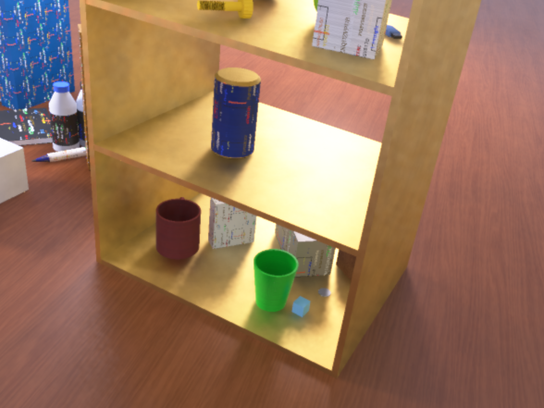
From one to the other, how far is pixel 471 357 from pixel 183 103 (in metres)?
0.637

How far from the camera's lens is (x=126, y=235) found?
3.348ft

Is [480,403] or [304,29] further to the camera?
[480,403]

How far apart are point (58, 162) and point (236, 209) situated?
0.468 m

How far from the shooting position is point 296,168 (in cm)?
87.1

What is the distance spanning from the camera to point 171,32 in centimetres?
93.4

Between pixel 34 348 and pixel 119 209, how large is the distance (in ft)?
0.838

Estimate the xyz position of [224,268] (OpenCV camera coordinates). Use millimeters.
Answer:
(-80, 109, 991)

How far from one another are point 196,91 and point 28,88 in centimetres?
59.7

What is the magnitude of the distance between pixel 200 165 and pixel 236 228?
21.0cm

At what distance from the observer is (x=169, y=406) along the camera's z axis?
0.760m

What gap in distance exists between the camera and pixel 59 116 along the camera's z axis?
124.8 centimetres

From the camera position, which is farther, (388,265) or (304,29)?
(388,265)

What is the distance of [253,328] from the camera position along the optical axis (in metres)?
0.877

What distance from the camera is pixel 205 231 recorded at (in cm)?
107.7

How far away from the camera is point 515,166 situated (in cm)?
147.6

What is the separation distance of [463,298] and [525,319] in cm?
10.9

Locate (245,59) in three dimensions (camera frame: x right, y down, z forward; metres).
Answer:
(-0.088, -0.485, 1.958)

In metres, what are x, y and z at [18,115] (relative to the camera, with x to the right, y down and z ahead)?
(-0.585, -0.206, 1.391)

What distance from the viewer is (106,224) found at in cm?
96.3
